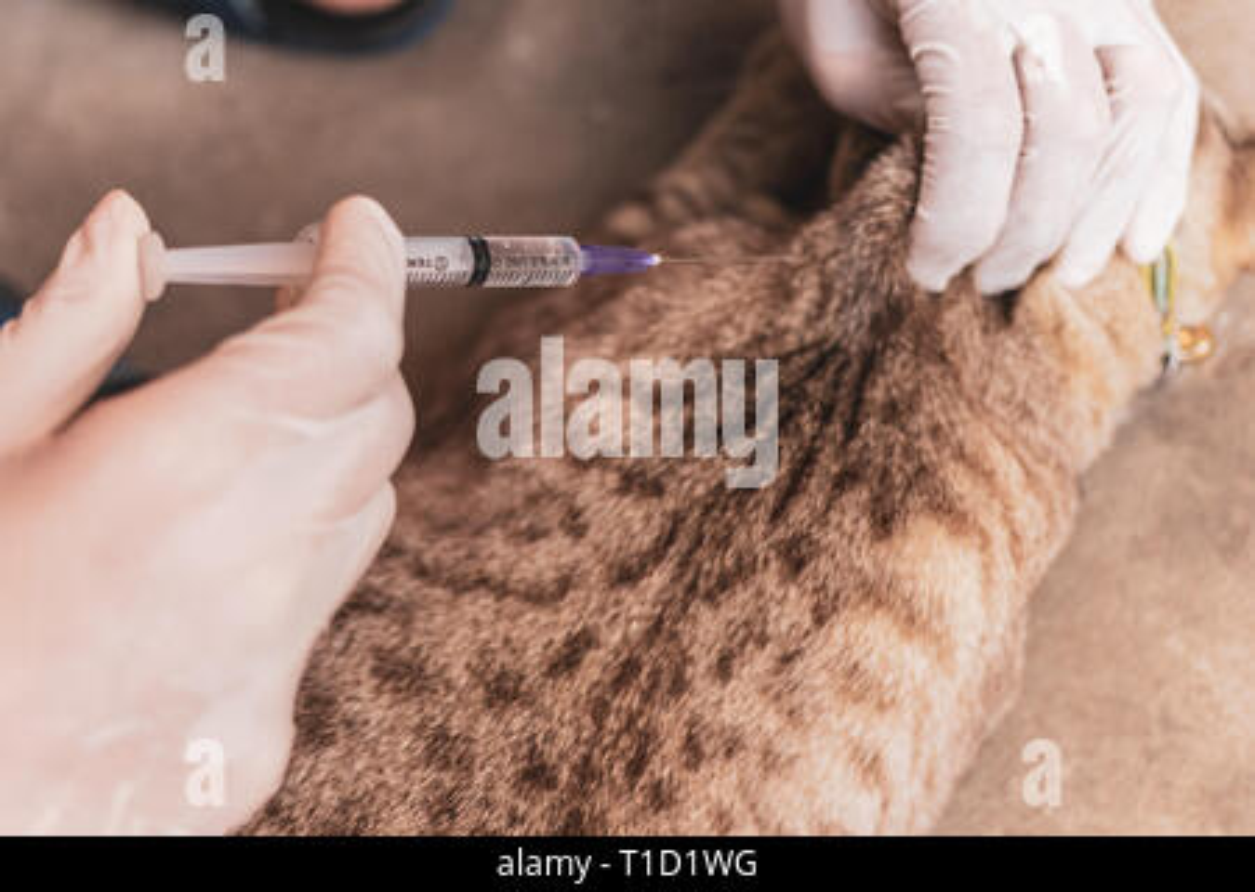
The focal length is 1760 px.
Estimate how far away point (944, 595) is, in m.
0.33
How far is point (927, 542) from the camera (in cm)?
32.9
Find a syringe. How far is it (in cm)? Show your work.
Pixel: (416, 263)
Opposite edges: (143, 263), (656, 263)
Apparent span = 656 - 143 = 513 px
Real span ~ 9.5 cm
Depth = focal length * real span / apparent span = 1760 * 9.5 / 513 = 32.6 cm
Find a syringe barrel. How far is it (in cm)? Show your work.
Pixel: (492, 263)
Opposite edges: (405, 263), (581, 260)
Apparent span = sqrt((581 - 405)**2 + (263 - 260)**2) = 176 px
Real span ~ 3.3 cm
Depth = focal length * real span / apparent span = 1760 * 3.3 / 176 = 33.0 cm
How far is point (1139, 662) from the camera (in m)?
0.40
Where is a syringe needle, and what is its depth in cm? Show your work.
Pixel: (718, 260)
Opposite edges: (662, 263), (790, 260)
Apparent span = sqrt((790 - 662)**2 + (263 - 260)**2) = 128 px
Real span ~ 2.6 cm
Depth = focal length * real span / apparent span = 1760 * 2.6 / 128 = 35.8 cm
